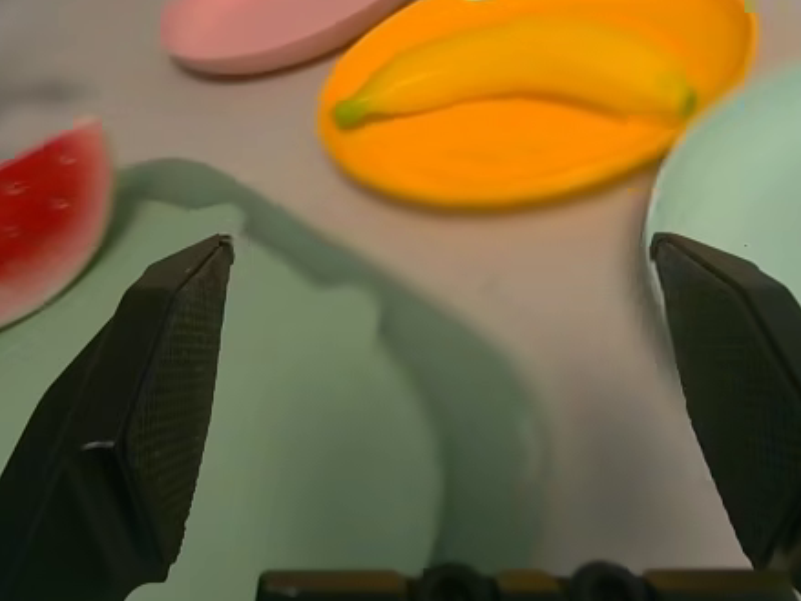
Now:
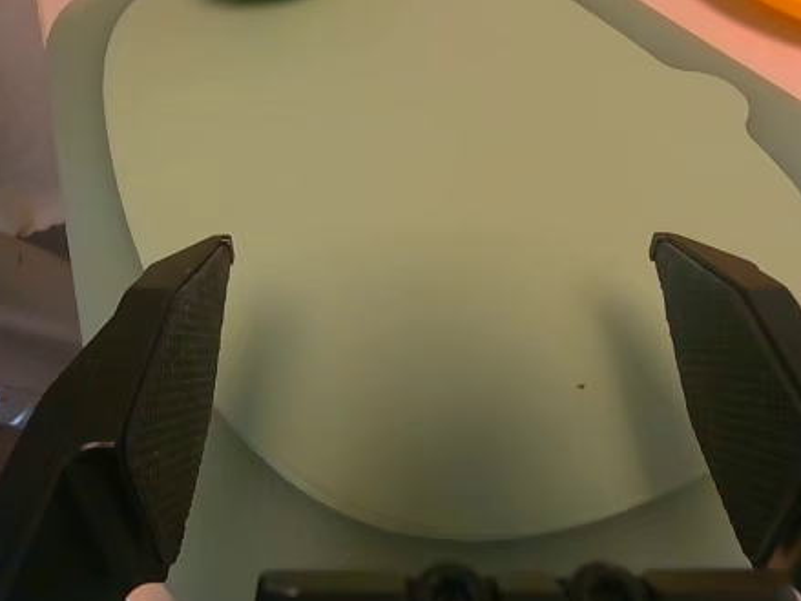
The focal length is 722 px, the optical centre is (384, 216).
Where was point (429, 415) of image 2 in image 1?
out of view
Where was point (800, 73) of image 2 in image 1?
[425, 252]
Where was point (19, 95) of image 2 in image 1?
out of view
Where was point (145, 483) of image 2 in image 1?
on the gripper
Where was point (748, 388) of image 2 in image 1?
on the gripper
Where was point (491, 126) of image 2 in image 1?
hidden
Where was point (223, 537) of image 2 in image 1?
out of view
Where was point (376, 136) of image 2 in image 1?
hidden
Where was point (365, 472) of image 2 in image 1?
out of view
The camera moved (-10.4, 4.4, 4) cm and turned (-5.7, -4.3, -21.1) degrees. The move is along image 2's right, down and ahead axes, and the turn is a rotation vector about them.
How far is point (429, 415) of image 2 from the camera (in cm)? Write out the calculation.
Match in image 1: out of view, so can't triangulate
Depth by eye ≈ 16.4 cm
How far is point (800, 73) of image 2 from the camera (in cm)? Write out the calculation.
Match in image 1: (425, 252)
Lens distortion: small
Without the rotation = (425, 252) rotated by (5.7, 4.3, 21.1) degrees = (476, 204)
Parallax in x = 476 - 800 = -324 px
Pixels from centre = 476 - 384 = 92 px
Depth = (focal length · move right - pixels from centre · move ahead) / parallax = (722 · (-10.4) - 92 · 4) / (-324) = (-7508.8 - 368) / (-324) = -7876.8 / (-324) = 24.3 cm
